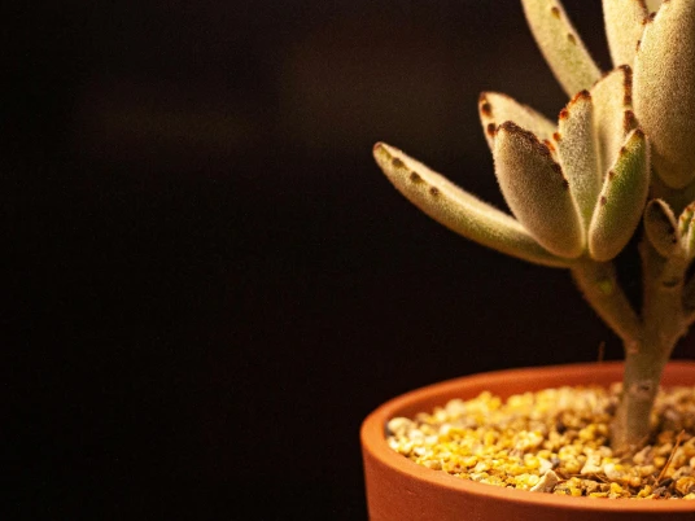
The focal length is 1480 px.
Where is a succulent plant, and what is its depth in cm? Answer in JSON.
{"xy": [673, 145], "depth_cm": 23.8}
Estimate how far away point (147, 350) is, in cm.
30.1
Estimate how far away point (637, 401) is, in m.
0.26
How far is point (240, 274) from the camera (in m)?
0.31
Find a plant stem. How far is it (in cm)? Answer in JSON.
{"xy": [651, 346], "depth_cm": 26.1}
